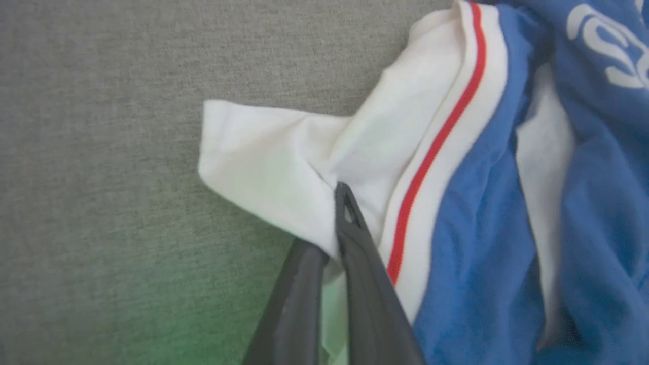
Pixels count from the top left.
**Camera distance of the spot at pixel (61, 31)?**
92 mm

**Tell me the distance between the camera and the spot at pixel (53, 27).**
96 mm

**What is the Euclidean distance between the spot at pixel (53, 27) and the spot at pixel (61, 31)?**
10 mm

